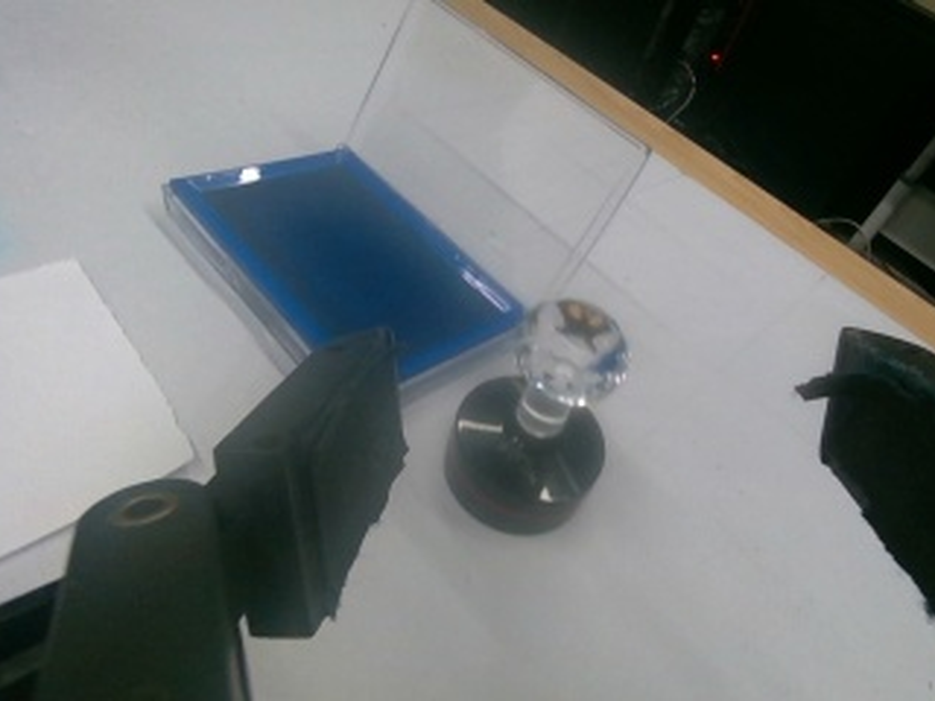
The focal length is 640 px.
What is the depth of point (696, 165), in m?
0.511
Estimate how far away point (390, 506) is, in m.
0.205
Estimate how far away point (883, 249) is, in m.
1.655
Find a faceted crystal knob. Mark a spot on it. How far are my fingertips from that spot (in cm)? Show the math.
Where the fingertips would meet: at (612, 387), depth ≈ 11.2 cm
Faceted crystal knob: at (571, 349), depth ≈ 17.6 cm
Forward = object depth − fingertip depth = 17.6 − 11.2 = 6.4 cm
Right of the fingertips ≈ -0.6 cm
Down from the fingertips ≈ -0.7 cm
Total distance = √(forward² + right² + down²) = √(6.4² + (-0.6)² + (-0.7)²) = 6.5 cm
